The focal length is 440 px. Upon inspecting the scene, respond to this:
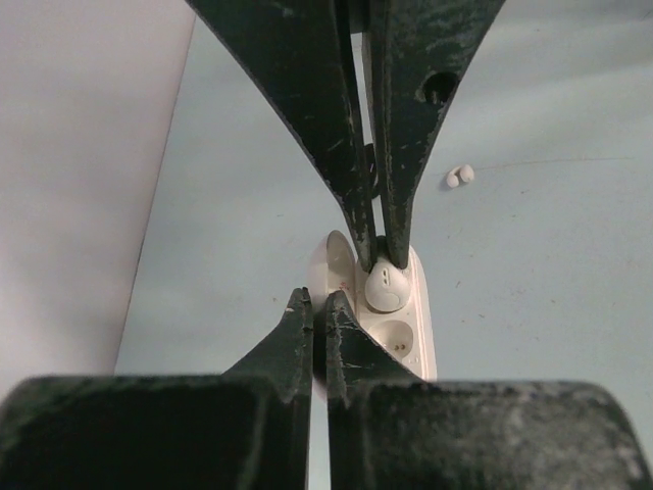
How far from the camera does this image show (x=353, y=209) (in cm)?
12.6

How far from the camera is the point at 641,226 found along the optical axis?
371 millimetres

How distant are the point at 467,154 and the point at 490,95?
70 millimetres

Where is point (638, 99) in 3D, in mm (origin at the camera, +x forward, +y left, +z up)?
(399, -287, 134)

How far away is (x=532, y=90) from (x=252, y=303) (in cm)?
38.8

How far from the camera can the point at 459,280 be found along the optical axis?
42.9 cm

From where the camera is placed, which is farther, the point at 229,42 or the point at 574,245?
the point at 574,245

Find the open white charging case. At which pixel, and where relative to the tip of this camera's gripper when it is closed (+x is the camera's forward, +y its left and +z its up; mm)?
[406,342], offset (2, -28, -14)

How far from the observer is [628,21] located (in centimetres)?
42.1

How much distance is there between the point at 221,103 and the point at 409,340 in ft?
1.936

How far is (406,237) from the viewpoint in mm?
139

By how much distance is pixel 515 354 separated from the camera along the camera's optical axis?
0.390 meters

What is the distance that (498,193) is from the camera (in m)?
0.434

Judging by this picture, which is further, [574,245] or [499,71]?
[499,71]

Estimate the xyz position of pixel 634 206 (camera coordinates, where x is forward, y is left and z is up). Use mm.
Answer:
(378, -268, 33)

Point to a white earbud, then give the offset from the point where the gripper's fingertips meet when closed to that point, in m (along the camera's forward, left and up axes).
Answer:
[384, 289], offset (0.001, -0.021, 0.004)

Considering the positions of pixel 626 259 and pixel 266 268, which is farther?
pixel 266 268

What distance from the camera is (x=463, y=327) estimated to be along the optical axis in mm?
415

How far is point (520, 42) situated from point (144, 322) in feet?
1.910
